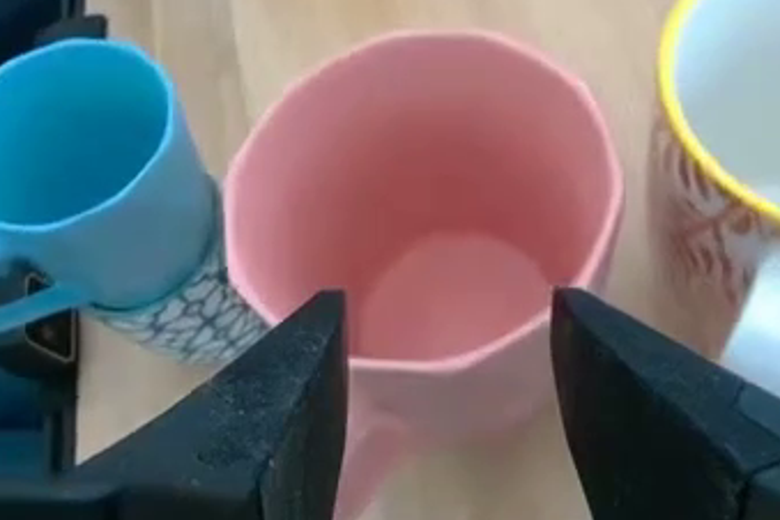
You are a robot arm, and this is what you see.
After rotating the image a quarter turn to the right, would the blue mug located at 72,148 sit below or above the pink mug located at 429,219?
above
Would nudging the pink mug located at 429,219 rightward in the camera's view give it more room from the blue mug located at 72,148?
yes
